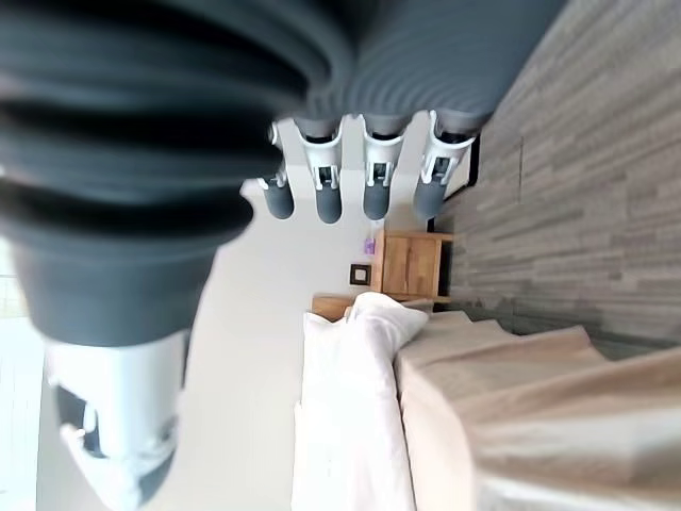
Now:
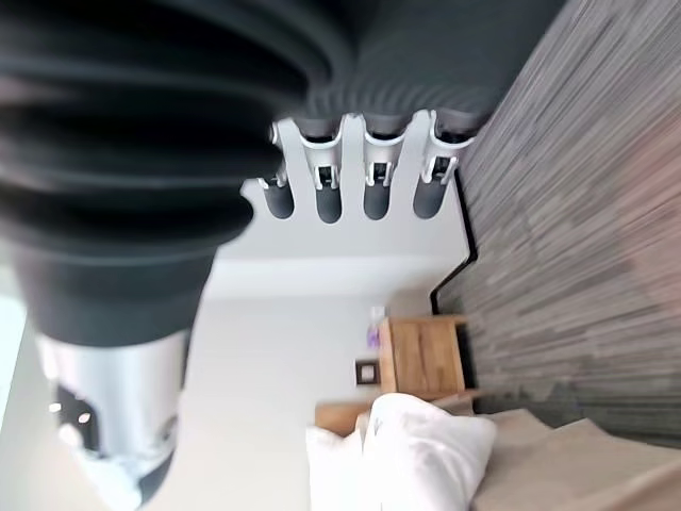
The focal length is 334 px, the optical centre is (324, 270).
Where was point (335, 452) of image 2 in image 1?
[325, 332]
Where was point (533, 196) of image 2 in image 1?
[532, 135]
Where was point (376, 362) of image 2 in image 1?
[368, 267]
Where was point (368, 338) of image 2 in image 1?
[365, 245]
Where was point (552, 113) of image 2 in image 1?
[569, 53]
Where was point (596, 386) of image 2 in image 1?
[528, 303]
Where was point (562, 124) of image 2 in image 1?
[573, 67]
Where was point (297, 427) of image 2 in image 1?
[296, 308]
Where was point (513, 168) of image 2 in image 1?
[524, 102]
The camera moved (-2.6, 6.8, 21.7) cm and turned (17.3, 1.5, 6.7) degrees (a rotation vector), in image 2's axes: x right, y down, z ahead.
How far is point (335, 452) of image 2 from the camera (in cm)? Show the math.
In image 1: (325, 332)
Lens distortion: small
Corrected for the turn = (325, 332) rotated by (-17.3, -1.5, -6.7) degrees = (330, 446)
Shift in y = 446 - 452 = -6 px, too small to triangulate
Depth by eye ≈ 157.2 cm
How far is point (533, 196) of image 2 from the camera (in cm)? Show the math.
In image 1: (532, 135)
Lens distortion: small
Corrected for the turn = (532, 135) rotated by (-17.3, -1.5, -6.7) degrees = (495, 223)
Shift in x = 495 - 533 = -38 px
Pixels from centre = 495 - 324 = 171 px
Depth = (focal length * move right - pixels from centre * move ahead) / shift = (334 * (-2.6) - 171 * 21.7) / (-38) = (-868.4 - 3710.7) / (-38) = -4579.1 / (-38) = 120.5 cm
